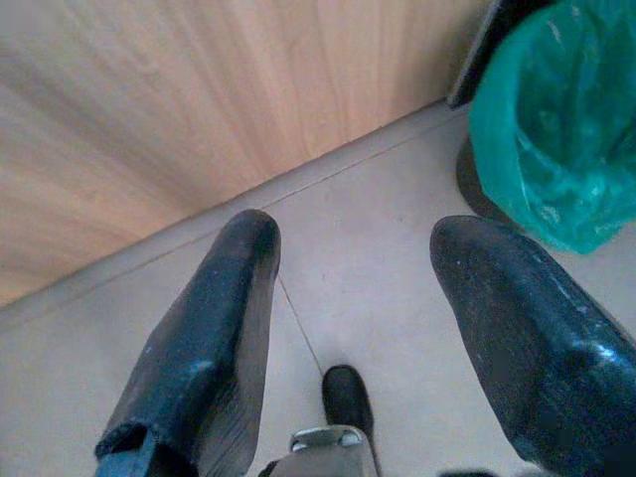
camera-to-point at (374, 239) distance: 68.1 cm
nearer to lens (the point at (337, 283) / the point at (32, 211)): The point at (32, 211)
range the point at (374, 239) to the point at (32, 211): 49.2 cm
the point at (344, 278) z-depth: 67.4 cm
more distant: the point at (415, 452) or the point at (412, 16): The point at (415, 452)
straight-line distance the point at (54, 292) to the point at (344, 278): 50.7 cm
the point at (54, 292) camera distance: 68.8 cm
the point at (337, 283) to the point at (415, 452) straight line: 28.3 cm
